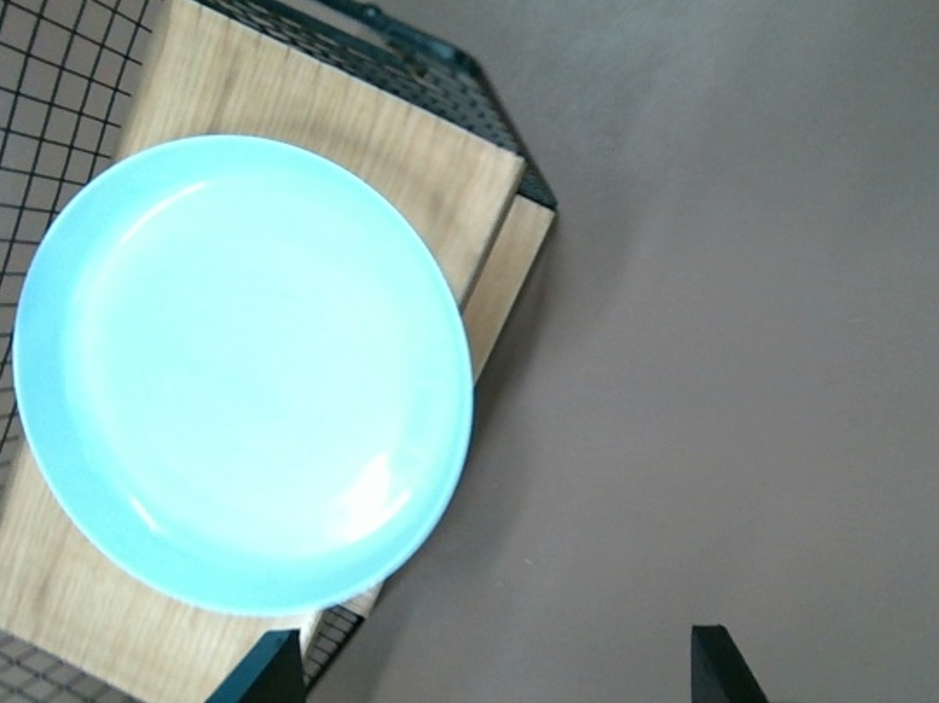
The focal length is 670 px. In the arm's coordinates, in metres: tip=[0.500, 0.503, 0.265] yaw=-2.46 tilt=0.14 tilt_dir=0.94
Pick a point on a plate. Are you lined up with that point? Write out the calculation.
Plate: pixel (243, 366)
Where the gripper would land: (576, 426)
Gap right in the picture ≈ -0.121 m
Gap up in the picture ≈ 0.057 m
Picture right, in the arm's axes = (cos(yaw), sin(yaw)) = (cos(-2.46), sin(-2.46)) = (-0.777, -0.630)
Picture up, in the arm's axes = (-sin(yaw), cos(yaw)) = (0.630, -0.777)
Move = gap right × picture right + gap up × picture up = -0.121 × (-0.777, -0.630) + 0.057 × (0.630, -0.777) = (0.130, 0.032) m
Goal = tip + move = (0.500, 0.503) + (0.130, 0.032) = (0.630, 0.535) m
Length of the move = √(0.130² + 0.032²) = 0.134 m
Lined up (within 0.02 m)? 0.134 ≥ 0.02, so no
